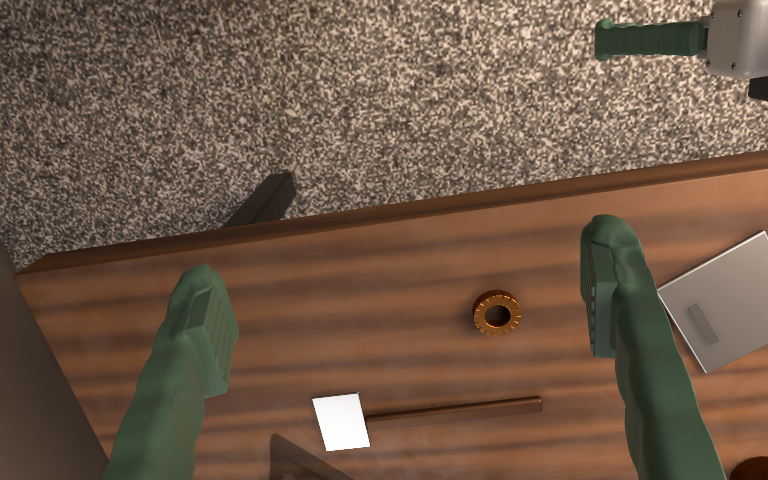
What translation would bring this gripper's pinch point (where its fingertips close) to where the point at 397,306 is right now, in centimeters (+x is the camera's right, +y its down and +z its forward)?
(1.0, 6.1, 37.2)

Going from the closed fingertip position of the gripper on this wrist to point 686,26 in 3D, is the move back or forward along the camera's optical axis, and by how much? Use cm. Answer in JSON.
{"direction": "forward", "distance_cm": 16.0}

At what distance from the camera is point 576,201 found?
1.618 feet

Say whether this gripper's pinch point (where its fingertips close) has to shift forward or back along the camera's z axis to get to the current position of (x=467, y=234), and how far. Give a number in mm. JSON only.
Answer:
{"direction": "forward", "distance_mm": 335}

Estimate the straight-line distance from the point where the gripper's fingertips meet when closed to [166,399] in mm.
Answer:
86

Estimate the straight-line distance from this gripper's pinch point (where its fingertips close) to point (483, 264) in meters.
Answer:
0.363

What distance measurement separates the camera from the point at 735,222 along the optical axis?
49.7cm

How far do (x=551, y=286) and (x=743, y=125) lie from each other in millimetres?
1045

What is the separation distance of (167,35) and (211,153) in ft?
0.968

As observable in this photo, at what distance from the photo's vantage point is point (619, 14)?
1123mm

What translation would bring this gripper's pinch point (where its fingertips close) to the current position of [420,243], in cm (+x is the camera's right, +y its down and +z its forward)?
(3.3, -1.1, 34.1)

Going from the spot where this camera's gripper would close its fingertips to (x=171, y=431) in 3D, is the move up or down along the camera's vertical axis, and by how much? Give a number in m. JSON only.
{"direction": "down", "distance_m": 0.029}

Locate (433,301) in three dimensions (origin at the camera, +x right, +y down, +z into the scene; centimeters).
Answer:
(5.6, 6.9, 54.5)

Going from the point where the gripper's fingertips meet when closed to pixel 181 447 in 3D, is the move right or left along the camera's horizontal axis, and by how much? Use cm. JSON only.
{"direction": "left", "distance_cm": 5.3}

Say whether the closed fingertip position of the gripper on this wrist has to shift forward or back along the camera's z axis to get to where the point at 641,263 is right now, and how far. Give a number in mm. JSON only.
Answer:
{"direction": "back", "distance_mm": 36}

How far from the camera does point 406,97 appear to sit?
47.66 inches

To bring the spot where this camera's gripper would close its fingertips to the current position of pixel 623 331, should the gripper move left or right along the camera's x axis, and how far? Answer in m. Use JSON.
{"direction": "right", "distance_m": 0.051}

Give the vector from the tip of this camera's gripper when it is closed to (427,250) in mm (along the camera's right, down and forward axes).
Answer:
(41, -3, 344)

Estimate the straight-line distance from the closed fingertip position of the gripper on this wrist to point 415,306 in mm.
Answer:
378

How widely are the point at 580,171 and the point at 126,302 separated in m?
1.111
